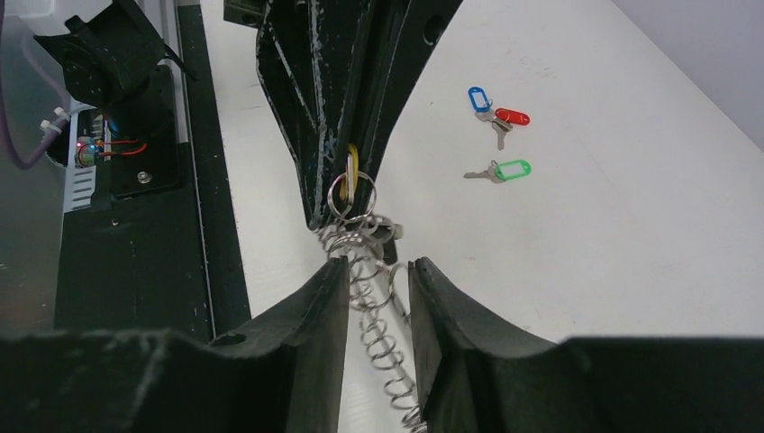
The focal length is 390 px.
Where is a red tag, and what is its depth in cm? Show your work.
Pixel: (515, 117)
Endpoints: (494, 113), (529, 121)
Size in the image = √((529 - 494)² + (121 - 113)²) = 36 px
Real size ≈ 4.7 cm
Distance from the camera = focal length × real size / size in the image = 390 × 4.7 / 36 = 50.9 cm
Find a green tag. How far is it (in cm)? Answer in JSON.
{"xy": [515, 169], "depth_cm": 47.3}
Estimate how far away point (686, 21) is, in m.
0.584
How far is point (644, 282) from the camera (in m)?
0.414
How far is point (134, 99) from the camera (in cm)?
40.3
